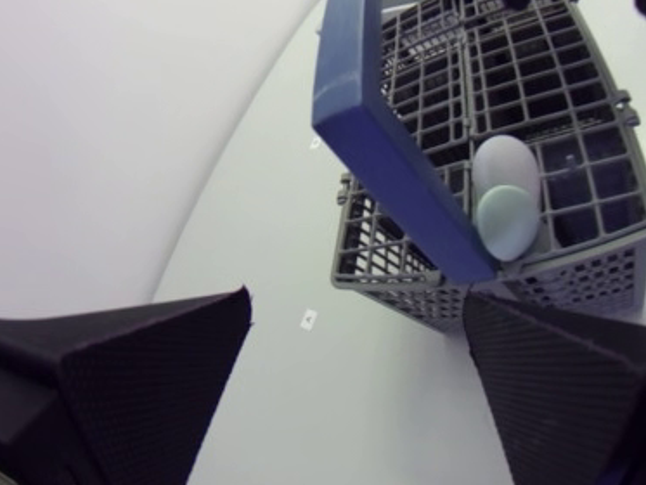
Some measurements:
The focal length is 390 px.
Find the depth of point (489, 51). 18.5 cm
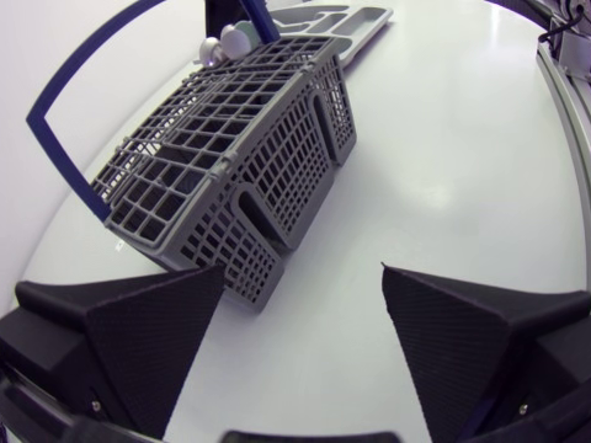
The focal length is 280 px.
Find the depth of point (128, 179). 16.7 cm
